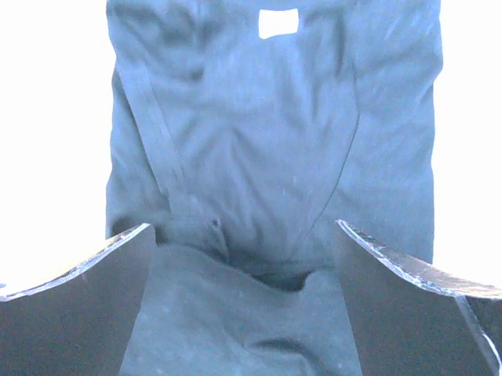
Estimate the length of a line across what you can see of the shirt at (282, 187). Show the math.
Real size ≈ 24.7 cm
Endpoints: (107, 187), (433, 187)
Size in the image = 433 − 107 = 326 px
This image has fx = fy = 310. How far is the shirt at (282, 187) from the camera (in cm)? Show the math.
Distance from the camera = focal length × real size / size in the image = 310 × 24.7 / 326 = 23.5 cm
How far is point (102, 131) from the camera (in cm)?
24.3
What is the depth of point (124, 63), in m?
0.234
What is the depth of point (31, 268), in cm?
22.8
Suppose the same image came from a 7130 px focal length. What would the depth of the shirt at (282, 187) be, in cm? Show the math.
Distance from the camera = focal length × real size / size in the image = 7130 × 24.7 / 326 = 540.2 cm
